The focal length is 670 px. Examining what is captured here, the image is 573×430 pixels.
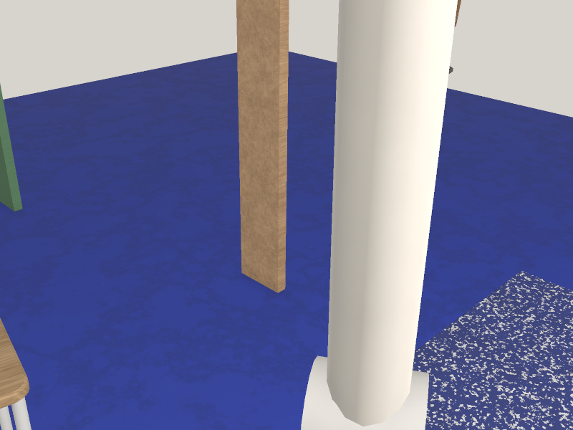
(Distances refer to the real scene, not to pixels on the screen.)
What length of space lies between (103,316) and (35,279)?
1.317 feet

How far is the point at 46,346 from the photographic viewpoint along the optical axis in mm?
2225

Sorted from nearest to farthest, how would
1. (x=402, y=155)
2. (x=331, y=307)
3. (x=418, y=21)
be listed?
(x=418, y=21) < (x=402, y=155) < (x=331, y=307)

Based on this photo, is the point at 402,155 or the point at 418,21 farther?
the point at 402,155

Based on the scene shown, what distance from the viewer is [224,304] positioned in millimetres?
2462

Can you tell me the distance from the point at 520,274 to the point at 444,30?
734 millimetres

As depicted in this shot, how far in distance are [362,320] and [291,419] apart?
5.056ft

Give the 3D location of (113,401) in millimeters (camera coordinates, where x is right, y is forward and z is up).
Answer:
(-515, 1993, -555)

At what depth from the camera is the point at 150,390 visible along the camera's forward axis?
2.040m

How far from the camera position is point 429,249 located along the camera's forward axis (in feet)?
9.353

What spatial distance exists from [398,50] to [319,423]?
1.023 feet

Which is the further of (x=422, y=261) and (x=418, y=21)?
(x=422, y=261)

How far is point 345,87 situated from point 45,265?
99.00 inches

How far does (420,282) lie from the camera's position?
48.2 centimetres

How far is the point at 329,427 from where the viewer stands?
0.541m

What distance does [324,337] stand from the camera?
2.286 meters

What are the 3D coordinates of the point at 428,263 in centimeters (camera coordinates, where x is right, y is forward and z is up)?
(58.4, 274.8, -19.8)

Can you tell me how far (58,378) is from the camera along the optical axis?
2.081 m

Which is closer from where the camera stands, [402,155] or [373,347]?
[402,155]

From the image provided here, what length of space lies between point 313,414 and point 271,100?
1.767m

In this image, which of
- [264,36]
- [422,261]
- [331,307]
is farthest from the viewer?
[264,36]

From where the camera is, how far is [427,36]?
1.233ft

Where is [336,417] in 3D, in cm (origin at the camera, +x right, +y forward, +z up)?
(4.0, 54.1, -16.4)
